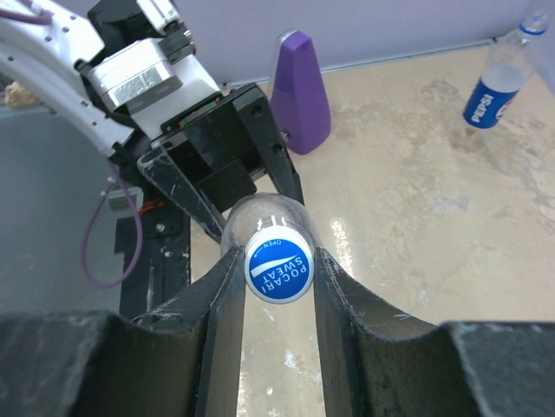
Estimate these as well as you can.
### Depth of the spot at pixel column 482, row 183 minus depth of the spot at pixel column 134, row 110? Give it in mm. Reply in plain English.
By about 366 millimeters.

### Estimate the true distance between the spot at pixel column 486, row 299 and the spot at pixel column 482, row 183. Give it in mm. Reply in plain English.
Best guess: 198 millimeters.

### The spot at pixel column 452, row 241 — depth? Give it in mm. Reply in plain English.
Roughly 528 millimeters from the viewpoint.

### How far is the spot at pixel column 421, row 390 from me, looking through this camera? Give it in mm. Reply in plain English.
Looks like 30 millimeters.

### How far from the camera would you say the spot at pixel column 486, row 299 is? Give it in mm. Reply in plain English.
Depth: 485 millimeters.

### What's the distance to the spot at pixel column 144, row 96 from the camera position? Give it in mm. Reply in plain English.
I'd estimate 193 millimeters.

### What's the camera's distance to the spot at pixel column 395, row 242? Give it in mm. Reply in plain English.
Close to 537 millimeters.

